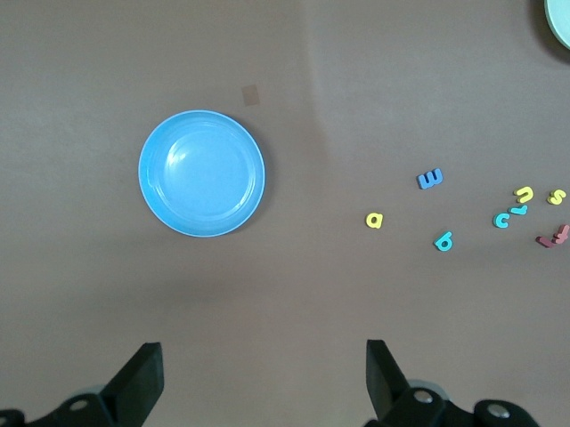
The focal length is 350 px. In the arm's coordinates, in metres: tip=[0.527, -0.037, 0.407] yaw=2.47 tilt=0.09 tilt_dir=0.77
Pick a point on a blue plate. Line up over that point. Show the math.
Blue plate: pixel (200, 164)
Going straight down, the gripper lands at: (284, 210)
Gap right in the image ≈ -0.133 m
Gap up in the image ≈ 0.079 m
Image right, in the arm's axes = (cos(yaw), sin(yaw)) = (cos(2.47), sin(2.47)) = (-0.783, 0.622)
Image up, in the arm's axes = (-sin(yaw), cos(yaw)) = (-0.622, -0.783)
Move = gap right × image right + gap up × image up = -0.133 × (-0.783, 0.622) + 0.079 × (-0.622, -0.783) = (0.055, -0.145) m
Goal = tip + move = (0.527, -0.037) + (0.055, -0.145) = (0.582, -0.182) m
Length of the move = √(0.055² + (-0.145)²) = 0.155 m
Already lined up (within 0.02 m)? 0.155 ≥ 0.02, so no
